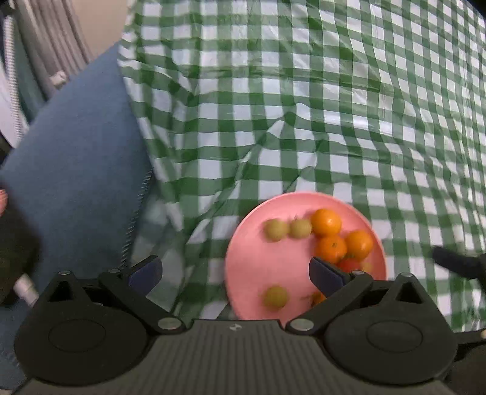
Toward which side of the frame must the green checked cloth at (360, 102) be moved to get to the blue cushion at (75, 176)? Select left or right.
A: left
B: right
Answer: A
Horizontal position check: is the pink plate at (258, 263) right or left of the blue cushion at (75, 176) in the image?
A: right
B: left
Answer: A
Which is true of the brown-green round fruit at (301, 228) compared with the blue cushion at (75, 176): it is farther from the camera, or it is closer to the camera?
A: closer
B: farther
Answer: B
